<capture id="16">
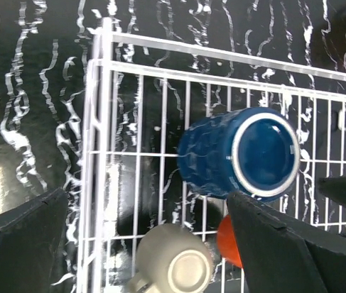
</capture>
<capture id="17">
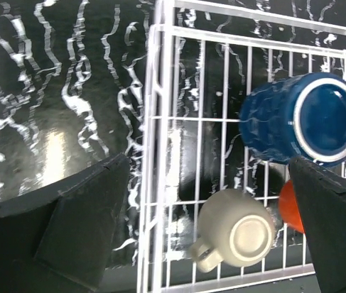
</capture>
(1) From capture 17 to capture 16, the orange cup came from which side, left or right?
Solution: Right.
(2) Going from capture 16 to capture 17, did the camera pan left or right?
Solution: Left.
